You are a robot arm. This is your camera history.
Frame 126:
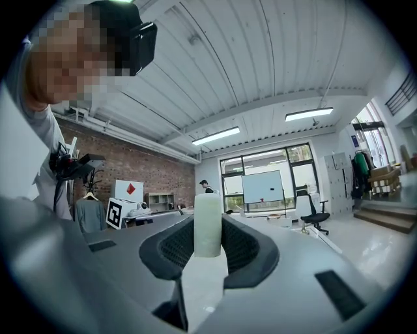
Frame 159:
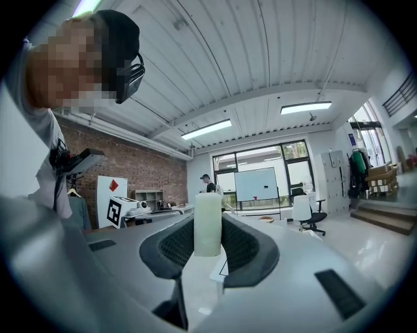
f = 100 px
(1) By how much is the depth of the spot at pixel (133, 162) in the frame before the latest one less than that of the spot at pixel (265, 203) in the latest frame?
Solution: 0.93 metres
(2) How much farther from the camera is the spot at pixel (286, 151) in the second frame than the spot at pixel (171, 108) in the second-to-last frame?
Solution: 1.20 metres
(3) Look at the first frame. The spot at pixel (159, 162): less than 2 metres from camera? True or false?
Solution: false
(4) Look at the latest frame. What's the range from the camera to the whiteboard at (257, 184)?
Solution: ~2.72 metres
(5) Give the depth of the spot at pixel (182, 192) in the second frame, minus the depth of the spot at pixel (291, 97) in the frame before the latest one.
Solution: 2.54 metres
